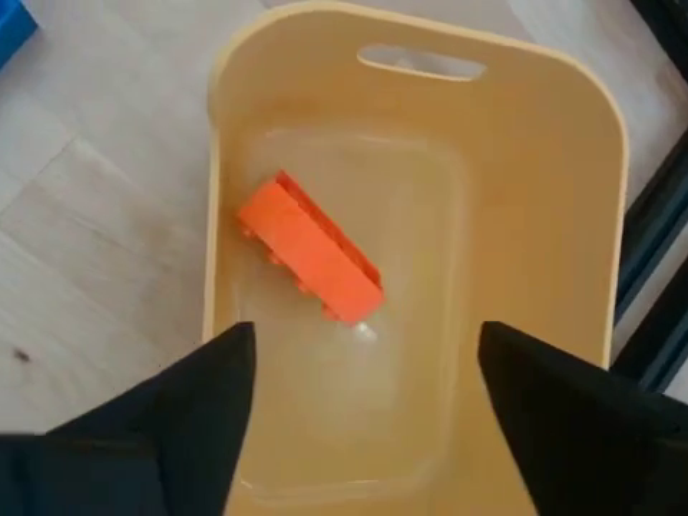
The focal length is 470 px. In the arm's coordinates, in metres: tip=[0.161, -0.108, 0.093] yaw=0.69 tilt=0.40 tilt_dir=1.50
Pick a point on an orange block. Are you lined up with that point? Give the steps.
Orange block: at (310, 268)
Spot straight below the gripper: (283, 284)
Gap right in the image ≈ 0.003 m
Gap up in the image ≈ 0.010 m
Image right, in the arm's axes = (cos(yaw), sin(yaw)) = (cos(0.69), sin(0.69)) = (0.771, 0.637)
Image up, in the arm's axes = (-sin(yaw), cos(yaw)) = (-0.637, 0.771)
Move = gap right × image right + gap up × image up = 0.003 × (0.771, 0.637) + 0.010 × (-0.637, 0.771) = (-0.004, 0.010) m
Goal = tip + move = (0.161, -0.108) + (-0.004, 0.010) = (0.157, -0.098) m
Distance to move = √((-0.004)² + 0.010²) = 0.011 m
Lined up (within 0.02 m)? 0.011 < 0.02, so yes
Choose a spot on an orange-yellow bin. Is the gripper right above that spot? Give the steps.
Orange-yellow bin: at (536, 187)
Spot straight below the gripper: (283, 284)
Gap right in the image ≈ 0.094 m
Gap up in the image ≈ 0.042 m
Image right, in the arm's axes = (cos(yaw), sin(yaw)) = (cos(0.69), sin(0.69)) = (0.771, 0.637)
Image up, in the arm's axes = (-sin(yaw), cos(yaw)) = (-0.637, 0.771)
Move = gap right × image right + gap up × image up = 0.094 × (0.771, 0.637) + 0.042 × (-0.637, 0.771) = (0.046, 0.092) m
Goal = tip + move = (0.161, -0.108) + (0.046, 0.092) = (0.207, -0.016) m
Distance to move = √(0.046² + 0.092²) = 0.103 m
Lined up (within 0.02 m)? 0.103 ≥ 0.02, so no
